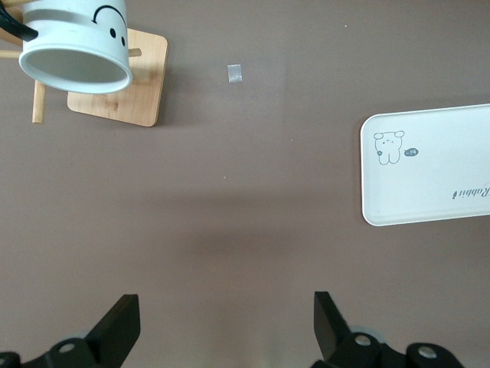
Horizontally, the mug is offset from the gripper to the left.
Seen from the wrist camera, the mug sits off the gripper axis vertically, at 19 cm up.
The camera is separated from the mug by 25 cm.
With respect to the fingers, the black handle near (26, 36) is located on the left.
Only counting the approach direction, the black handle near (26, 36) is forward of the fingertip plane by 9 cm.
According to the wrist camera, the black handle near (26, 36) sits relative to the claw's center line at 18 cm up.
